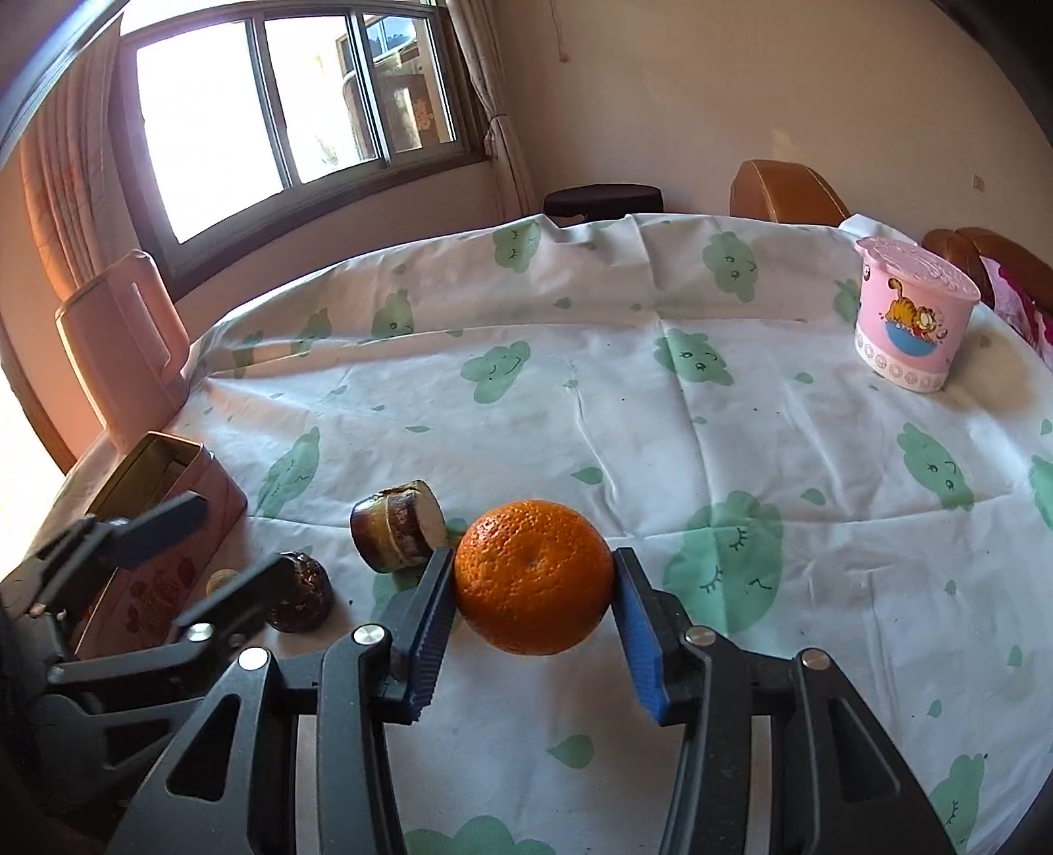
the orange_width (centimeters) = 4.2
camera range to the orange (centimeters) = 10.0
